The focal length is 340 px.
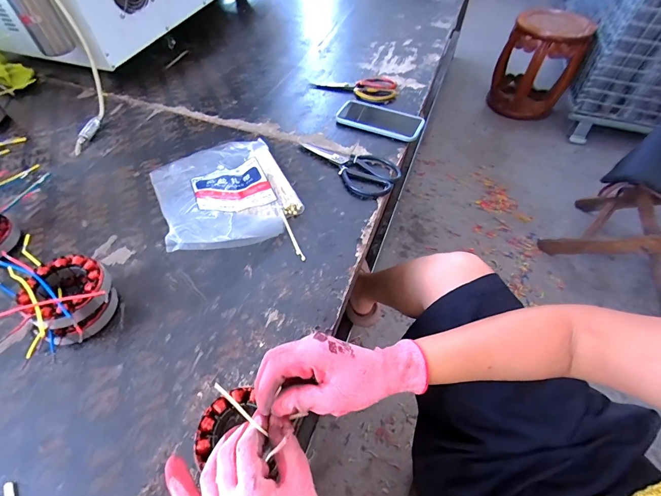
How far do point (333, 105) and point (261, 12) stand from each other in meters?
0.584

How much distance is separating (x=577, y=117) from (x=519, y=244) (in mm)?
719

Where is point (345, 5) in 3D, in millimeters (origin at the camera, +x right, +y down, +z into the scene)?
(61, -958, 1324)

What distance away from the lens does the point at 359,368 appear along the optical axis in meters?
0.301

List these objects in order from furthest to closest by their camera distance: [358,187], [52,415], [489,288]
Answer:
[358,187]
[489,288]
[52,415]

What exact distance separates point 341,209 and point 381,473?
2.178ft

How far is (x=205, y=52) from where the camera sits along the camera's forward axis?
34.86 inches

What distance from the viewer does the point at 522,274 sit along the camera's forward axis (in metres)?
1.115

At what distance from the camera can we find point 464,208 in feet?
4.188

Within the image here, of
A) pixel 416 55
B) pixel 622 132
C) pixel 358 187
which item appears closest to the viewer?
pixel 358 187

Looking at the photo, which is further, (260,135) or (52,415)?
(260,135)

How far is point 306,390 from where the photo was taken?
299mm

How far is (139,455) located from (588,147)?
177.3 centimetres

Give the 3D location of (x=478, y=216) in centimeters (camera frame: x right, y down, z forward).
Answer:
(55.3, -11.9, 125.4)

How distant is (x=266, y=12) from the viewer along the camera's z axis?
3.449 feet

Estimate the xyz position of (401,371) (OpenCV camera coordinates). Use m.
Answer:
(0.066, 0.115, 0.312)

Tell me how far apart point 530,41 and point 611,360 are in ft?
5.014

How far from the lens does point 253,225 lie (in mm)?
494

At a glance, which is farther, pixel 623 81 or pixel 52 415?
pixel 623 81

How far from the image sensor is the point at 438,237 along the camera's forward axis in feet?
3.929

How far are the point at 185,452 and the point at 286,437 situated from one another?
123 mm

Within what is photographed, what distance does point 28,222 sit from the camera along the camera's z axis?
527 mm
